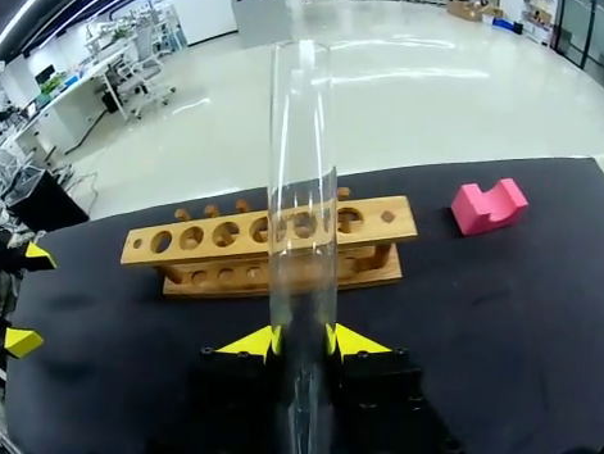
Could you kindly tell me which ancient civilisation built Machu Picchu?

The Inca

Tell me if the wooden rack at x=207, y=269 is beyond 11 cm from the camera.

yes

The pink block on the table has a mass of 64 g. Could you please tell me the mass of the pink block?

The pink block has a mass of 64 g.

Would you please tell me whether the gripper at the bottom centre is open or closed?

Closed around the glass tube

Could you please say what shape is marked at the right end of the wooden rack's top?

A diamond

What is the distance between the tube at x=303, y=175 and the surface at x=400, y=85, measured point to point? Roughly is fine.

237 cm

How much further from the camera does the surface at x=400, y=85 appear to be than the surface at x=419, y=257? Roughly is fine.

172 cm

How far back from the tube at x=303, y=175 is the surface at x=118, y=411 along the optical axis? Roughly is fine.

9 cm

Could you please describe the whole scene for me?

A gripper with yellow tips holds a clear glass tube upright over a dark table. On the table are a wooden rack with round holes and a pink block with a curved notch. Behind the table is a bright room with a shiny pale floor, desks and office chairs.

